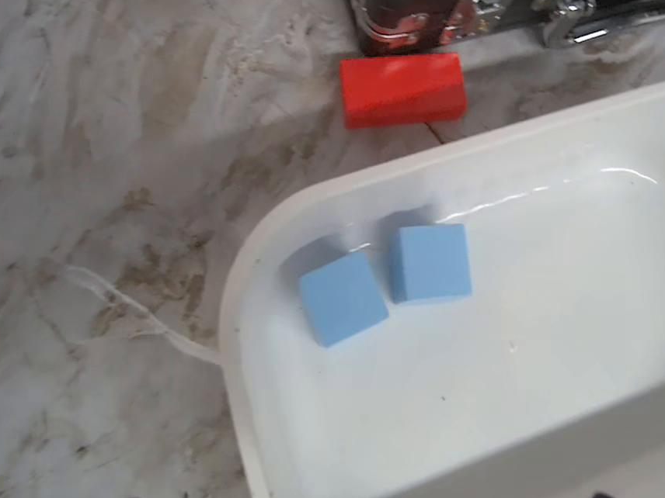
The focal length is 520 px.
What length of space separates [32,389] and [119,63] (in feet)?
0.473

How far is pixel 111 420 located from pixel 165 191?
0.096 m

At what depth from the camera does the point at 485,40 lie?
10.68 inches

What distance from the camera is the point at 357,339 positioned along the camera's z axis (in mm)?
242

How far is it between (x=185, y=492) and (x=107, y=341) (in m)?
0.070

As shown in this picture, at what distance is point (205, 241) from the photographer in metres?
0.248

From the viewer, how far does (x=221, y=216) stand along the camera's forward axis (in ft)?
0.821

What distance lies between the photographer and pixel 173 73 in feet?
0.848

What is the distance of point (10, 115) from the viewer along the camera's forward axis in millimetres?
251

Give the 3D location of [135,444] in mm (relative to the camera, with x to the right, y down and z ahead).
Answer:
(-83, 78, 235)

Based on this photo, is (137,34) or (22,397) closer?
(22,397)

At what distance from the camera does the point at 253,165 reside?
0.255 m

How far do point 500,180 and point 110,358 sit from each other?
19.2 cm

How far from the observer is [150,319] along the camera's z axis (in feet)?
0.794

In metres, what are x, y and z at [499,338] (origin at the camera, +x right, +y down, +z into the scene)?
(0.080, 0.040, 0.246)

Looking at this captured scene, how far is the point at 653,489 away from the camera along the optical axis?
8.93 inches

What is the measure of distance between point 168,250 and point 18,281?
0.211ft

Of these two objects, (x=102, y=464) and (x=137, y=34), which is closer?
(x=102, y=464)

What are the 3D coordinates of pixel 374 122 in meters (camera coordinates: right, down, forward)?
(0.021, -0.059, 0.255)

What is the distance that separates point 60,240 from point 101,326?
4.1 cm

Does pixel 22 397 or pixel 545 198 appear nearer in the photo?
pixel 22 397
